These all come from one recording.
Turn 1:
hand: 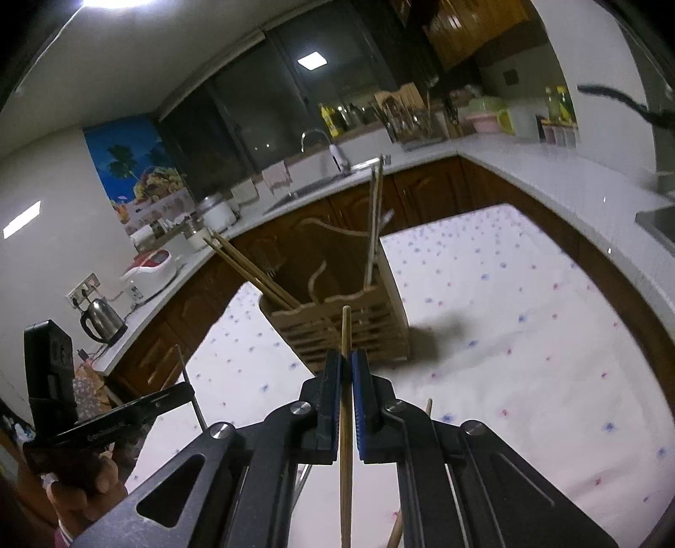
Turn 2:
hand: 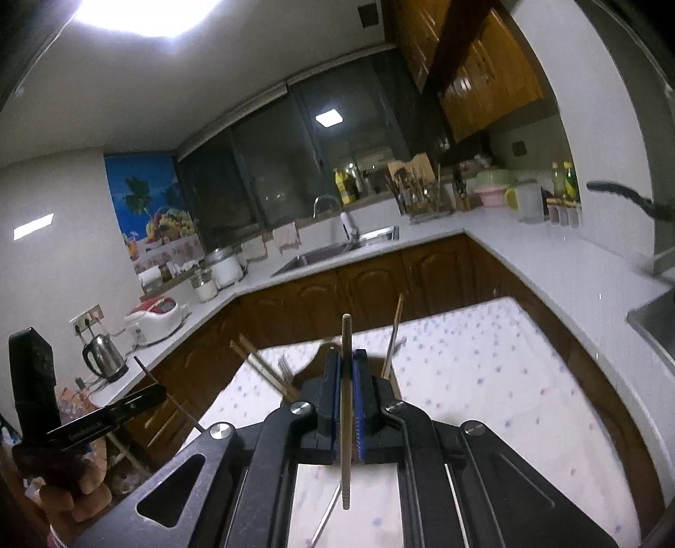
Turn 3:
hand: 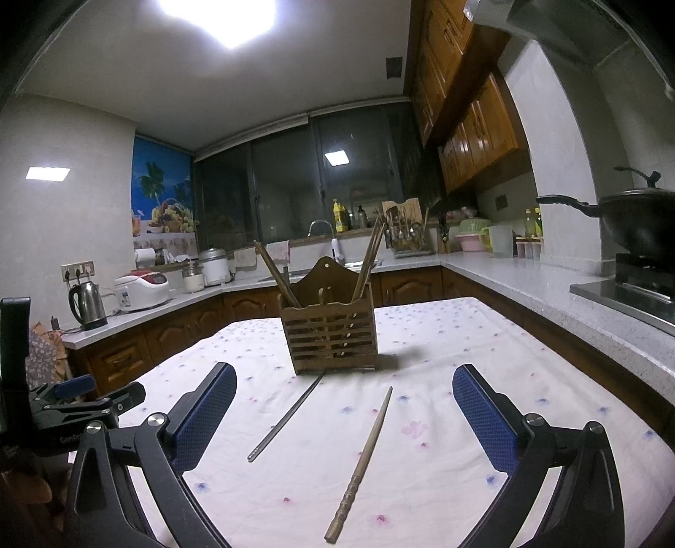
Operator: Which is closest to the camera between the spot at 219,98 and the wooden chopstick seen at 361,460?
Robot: wooden chopstick seen at 361,460
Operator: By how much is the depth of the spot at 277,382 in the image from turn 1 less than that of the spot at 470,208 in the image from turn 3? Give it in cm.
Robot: 147.4
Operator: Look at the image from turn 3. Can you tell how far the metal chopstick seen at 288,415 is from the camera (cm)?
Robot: 29.9
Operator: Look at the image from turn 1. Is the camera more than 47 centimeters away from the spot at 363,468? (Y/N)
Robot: N
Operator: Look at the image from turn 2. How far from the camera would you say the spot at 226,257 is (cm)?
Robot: 181.4
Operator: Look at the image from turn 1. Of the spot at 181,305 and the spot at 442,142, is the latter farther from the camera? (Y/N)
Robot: Y
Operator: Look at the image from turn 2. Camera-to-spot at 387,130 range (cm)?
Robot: 165.2
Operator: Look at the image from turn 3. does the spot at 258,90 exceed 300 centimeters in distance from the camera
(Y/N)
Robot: N
